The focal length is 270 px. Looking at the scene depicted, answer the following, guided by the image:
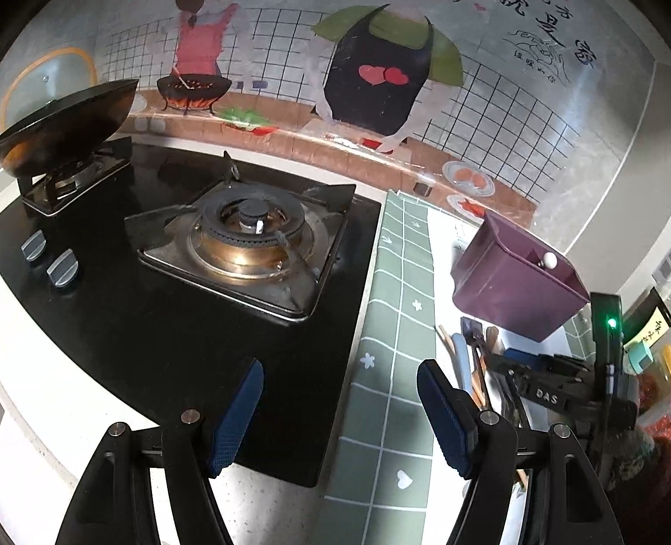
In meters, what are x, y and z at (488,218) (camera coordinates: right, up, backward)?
(0.184, 0.067, -0.288)

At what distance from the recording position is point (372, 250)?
35.0 centimetres

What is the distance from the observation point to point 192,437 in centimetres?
5.8

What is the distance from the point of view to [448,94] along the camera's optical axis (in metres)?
0.374

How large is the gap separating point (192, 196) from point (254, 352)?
10.13 inches

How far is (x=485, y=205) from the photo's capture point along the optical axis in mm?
484

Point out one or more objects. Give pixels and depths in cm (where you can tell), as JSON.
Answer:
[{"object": "glass lid", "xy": [40, 83]}, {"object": "green tiled mat", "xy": [390, 322], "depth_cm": 26.7}, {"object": "bare burner", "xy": [249, 234], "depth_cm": 26.5}, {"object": "holder", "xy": [514, 277], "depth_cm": 26.1}, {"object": "dark wok", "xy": [63, 123]}, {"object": "black gas hob", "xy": [183, 322], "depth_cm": 20.6}]

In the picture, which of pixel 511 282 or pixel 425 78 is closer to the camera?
pixel 511 282

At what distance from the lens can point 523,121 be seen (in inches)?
14.01

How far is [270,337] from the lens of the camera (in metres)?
0.221

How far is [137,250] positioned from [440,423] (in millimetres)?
300

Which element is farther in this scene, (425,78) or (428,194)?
(428,194)

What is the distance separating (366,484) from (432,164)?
50.3 cm

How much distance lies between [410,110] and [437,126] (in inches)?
2.19

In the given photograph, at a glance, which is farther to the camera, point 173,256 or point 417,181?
point 417,181

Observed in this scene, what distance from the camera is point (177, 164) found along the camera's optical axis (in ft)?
1.323

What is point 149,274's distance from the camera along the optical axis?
0.229m

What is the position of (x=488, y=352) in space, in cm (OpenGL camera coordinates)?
(17.9, -9.1, -27.4)
